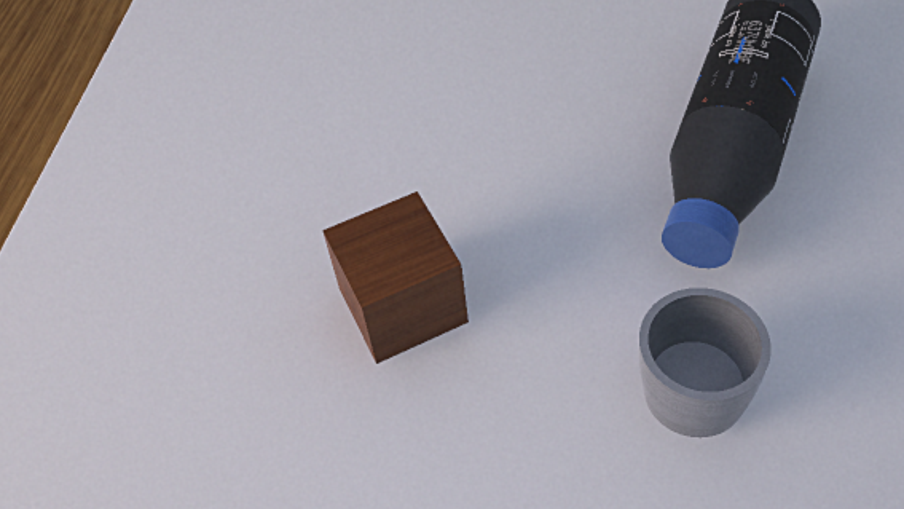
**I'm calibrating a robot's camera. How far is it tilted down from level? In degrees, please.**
54 degrees

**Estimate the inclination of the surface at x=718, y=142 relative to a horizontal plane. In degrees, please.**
22 degrees

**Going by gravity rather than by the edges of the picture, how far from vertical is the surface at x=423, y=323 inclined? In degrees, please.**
0 degrees

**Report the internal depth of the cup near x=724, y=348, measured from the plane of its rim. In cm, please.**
3.0 centimeters

